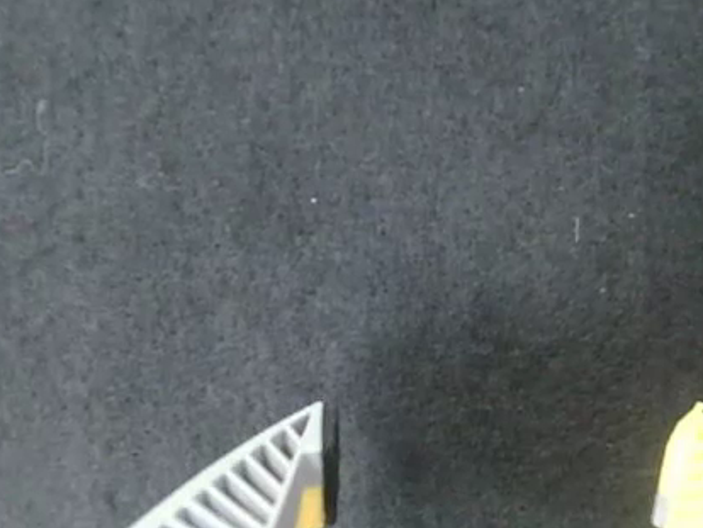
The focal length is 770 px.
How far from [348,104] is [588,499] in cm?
8.1

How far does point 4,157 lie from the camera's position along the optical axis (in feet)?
0.478

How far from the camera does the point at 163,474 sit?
0.141m

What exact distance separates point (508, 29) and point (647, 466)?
0.257 ft

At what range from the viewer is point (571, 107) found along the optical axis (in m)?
0.133

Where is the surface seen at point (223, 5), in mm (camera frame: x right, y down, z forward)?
(-23, -46, 141)

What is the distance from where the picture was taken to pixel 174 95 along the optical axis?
14.2 cm

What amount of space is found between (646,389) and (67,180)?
4.31 inches

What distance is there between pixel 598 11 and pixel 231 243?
7.5 cm

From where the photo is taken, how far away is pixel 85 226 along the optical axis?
14.3cm

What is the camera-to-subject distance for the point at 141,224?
14.2 cm

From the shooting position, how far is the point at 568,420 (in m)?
0.132

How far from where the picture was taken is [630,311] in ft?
0.429

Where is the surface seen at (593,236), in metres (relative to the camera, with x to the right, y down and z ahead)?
(0.041, -0.005, 0.132)

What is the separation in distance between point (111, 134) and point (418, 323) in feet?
0.214

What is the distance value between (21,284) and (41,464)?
0.110 feet

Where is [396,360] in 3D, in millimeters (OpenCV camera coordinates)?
(8, 17, 136)

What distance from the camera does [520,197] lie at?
0.134 meters
